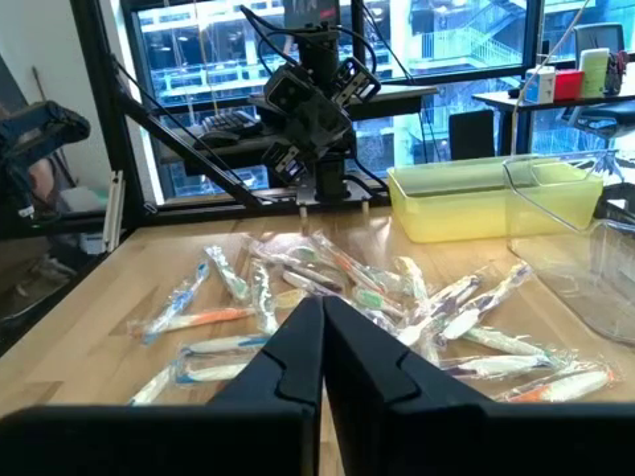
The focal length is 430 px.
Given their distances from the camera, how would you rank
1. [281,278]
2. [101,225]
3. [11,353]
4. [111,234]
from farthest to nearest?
[101,225], [111,234], [281,278], [11,353]

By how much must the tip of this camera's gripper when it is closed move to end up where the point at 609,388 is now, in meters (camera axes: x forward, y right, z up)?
(0.213, 0.207, -0.090)

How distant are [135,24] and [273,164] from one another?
3.707m

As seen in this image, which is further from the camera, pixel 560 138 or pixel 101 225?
pixel 560 138

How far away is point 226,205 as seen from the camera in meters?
0.789

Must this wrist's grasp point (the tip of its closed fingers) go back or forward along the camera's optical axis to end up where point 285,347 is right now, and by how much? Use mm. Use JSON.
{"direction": "back", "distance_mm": 35}

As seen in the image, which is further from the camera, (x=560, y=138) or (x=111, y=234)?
(x=560, y=138)

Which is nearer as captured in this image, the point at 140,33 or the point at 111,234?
the point at 111,234

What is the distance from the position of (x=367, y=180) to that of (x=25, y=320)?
23.04 inches

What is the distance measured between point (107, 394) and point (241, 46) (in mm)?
3621

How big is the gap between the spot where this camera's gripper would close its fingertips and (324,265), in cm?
43.7

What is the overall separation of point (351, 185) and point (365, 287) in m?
0.342

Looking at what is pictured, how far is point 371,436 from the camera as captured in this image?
6.6cm

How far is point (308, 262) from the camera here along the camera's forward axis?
55.7 cm

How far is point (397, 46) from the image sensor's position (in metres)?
3.771

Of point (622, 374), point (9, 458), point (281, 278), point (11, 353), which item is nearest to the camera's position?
point (9, 458)

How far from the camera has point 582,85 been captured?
2.238 meters

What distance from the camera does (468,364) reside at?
336 mm

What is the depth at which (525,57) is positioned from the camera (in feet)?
12.009

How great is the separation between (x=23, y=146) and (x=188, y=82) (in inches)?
122.97

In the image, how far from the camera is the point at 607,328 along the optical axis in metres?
0.390

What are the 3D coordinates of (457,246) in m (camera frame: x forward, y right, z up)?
(0.573, 0.181, -0.011)

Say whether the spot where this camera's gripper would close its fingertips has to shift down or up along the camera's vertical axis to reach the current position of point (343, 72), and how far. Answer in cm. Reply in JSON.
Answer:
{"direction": "up", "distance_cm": 23.4}

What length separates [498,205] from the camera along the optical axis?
22.44 inches

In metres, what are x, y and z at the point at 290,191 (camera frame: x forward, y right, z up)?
(0.819, -0.053, 0.090)

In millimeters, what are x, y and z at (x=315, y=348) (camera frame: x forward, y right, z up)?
(75, 0, -19)

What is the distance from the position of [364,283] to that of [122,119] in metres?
0.494
